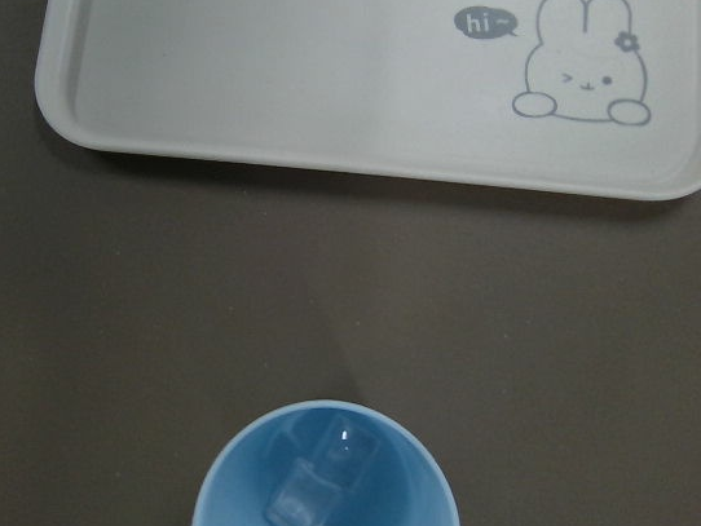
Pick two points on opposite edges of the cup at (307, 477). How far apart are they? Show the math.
True size ~ 6.9 cm
Edge pixels: (204, 477), (445, 477)
Apparent size = 445 - 204 = 241 px
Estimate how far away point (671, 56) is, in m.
0.268
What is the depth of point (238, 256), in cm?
26.9
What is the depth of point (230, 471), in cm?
19.7
